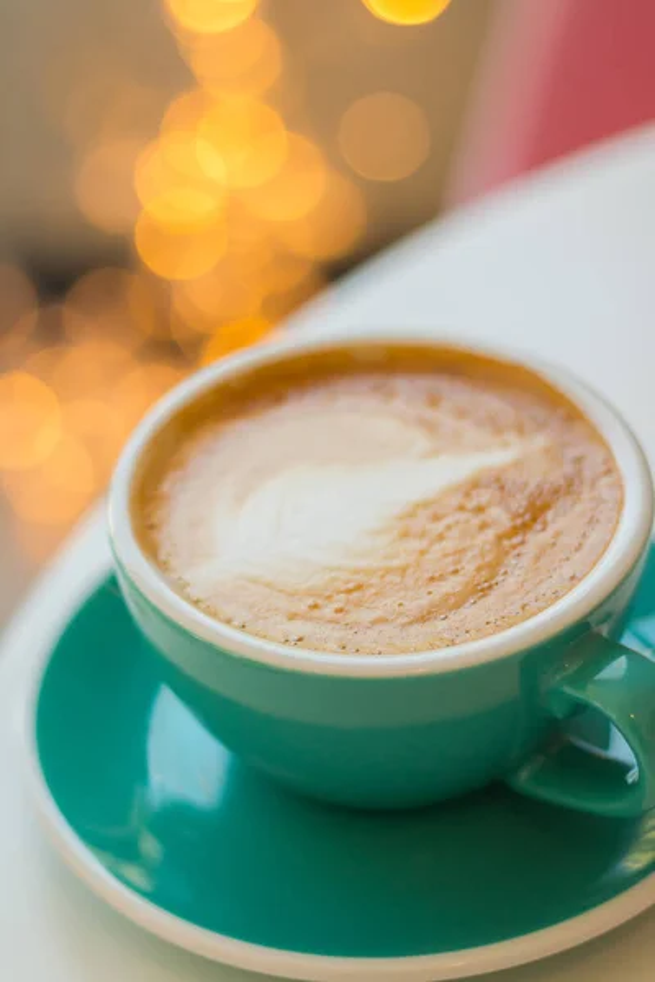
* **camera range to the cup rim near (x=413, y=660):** 290 millimeters
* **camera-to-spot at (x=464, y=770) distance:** 308 millimeters
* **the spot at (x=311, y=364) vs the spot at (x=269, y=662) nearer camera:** the spot at (x=269, y=662)
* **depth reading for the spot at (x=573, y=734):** 326 millimeters
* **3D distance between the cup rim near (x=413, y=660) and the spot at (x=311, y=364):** 104 millimeters
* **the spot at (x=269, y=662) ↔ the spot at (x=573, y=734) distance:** 65 millimeters
